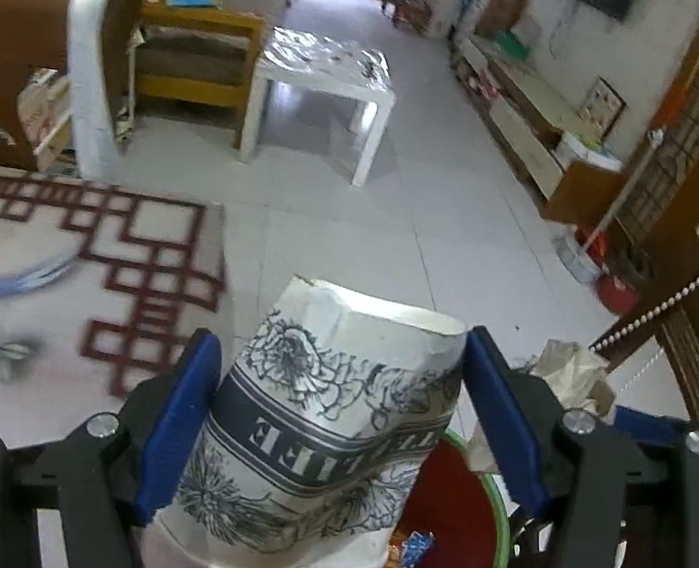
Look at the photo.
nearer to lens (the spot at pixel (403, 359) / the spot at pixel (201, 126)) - The spot at pixel (403, 359)
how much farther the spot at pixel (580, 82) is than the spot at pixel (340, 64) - 0.7 m
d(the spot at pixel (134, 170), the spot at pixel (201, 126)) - 0.5 m
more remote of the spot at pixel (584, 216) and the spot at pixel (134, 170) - The spot at pixel (584, 216)
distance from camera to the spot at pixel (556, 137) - 2.1 m
